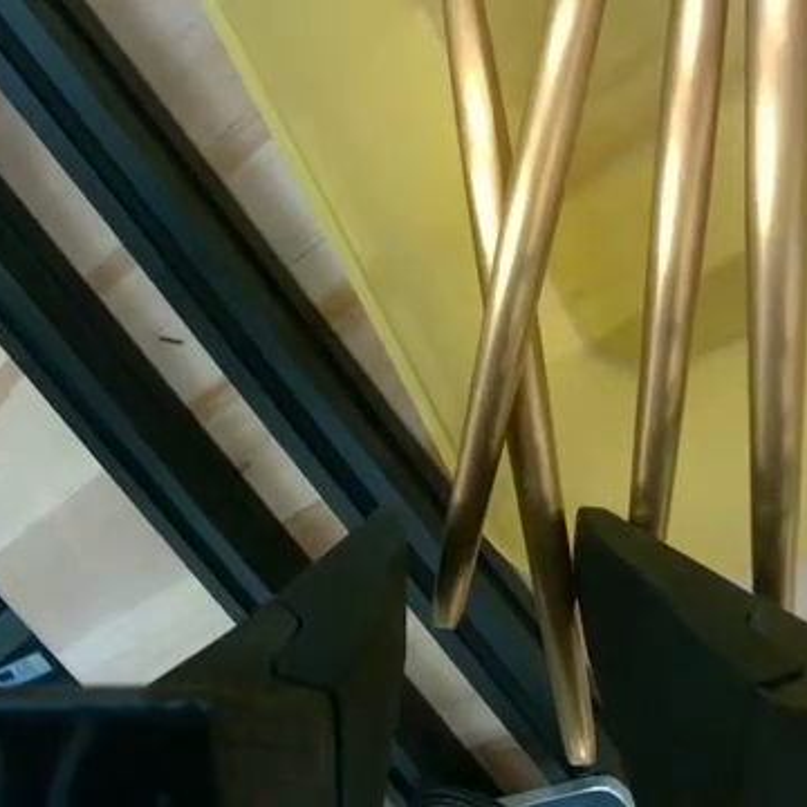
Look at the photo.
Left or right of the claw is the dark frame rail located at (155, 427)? left
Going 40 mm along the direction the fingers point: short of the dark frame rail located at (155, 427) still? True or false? true
